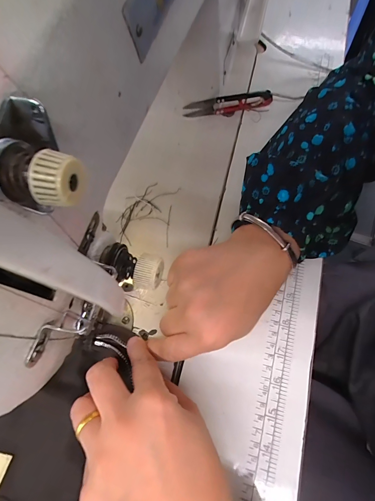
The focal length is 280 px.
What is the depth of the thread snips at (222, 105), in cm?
33.7
